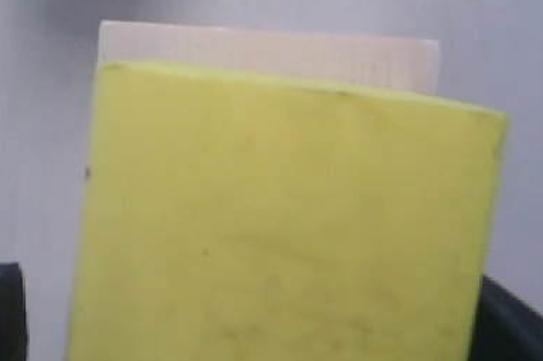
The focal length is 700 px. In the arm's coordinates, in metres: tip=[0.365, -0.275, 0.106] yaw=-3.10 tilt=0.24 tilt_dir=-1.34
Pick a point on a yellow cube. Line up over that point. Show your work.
Yellow cube: pixel (285, 231)
Where the gripper would land: (240, 318)
Error right in the picture ≈ 0.007 m
Error up in the picture ≈ 0.020 m
Picture right, in the arm's axes = (cos(yaw), sin(yaw)) = (cos(-3.10), sin(-3.10)) = (-0.999, -0.042)
Picture up, in the arm's axes = (-sin(yaw), cos(yaw)) = (0.042, -0.999)
Move = error right × picture right + error up × picture up = 0.007 × (-0.999, -0.042) + 0.020 × (0.042, -0.999) = (-0.006, -0.020) m
Target = tip + move = (0.365, -0.275) + (-0.006, -0.020) = (0.359, -0.295) m
Distance to move = √((-0.006)² + (-0.020)²) = 0.021 m
Already lined up (within 0.02 m)? 0.021 ≥ 0.02, so no
